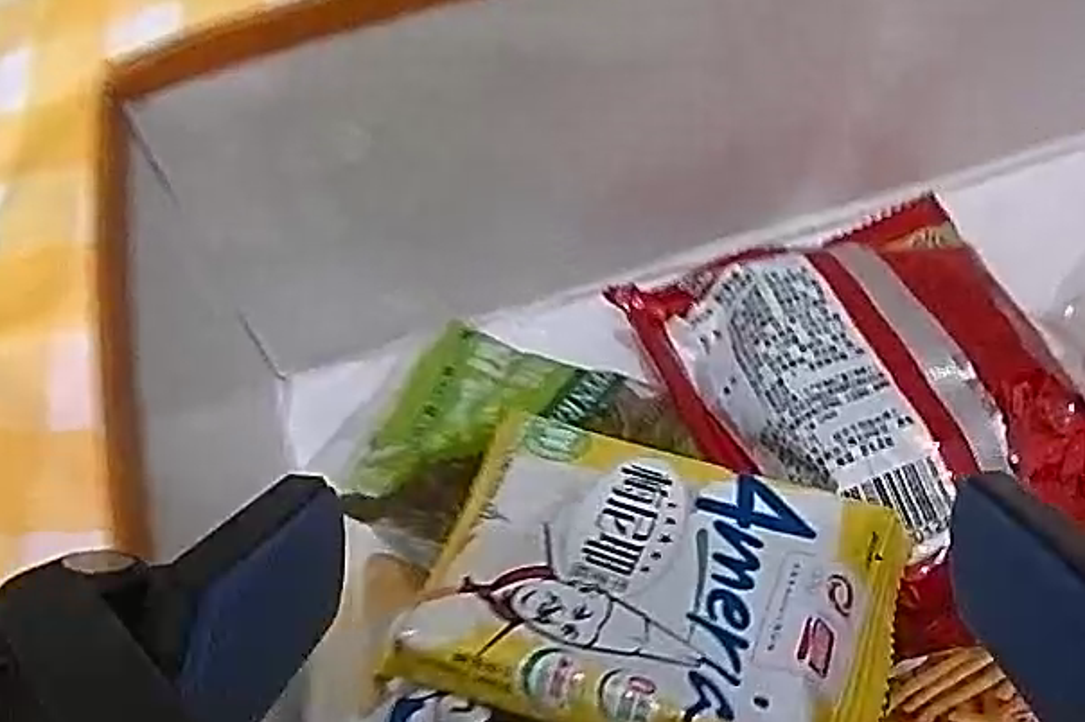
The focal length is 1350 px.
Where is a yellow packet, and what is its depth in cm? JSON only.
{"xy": [663, 606], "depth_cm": 21.3}
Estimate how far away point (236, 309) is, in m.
0.289
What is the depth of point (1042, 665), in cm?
11.4
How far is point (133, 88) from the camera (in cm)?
24.2
